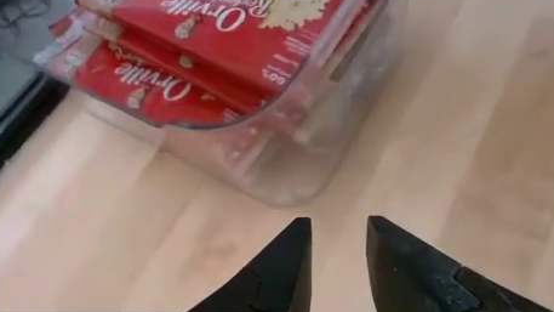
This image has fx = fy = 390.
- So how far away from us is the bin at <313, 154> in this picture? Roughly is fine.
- Roughly 24 cm from the viewpoint.
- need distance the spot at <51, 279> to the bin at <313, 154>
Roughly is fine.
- approx 18 cm
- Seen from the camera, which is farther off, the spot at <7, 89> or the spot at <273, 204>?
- It's the spot at <7, 89>.
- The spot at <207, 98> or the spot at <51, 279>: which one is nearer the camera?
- The nearer one is the spot at <207, 98>.
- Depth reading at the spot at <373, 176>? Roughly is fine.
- Approximately 23 cm.
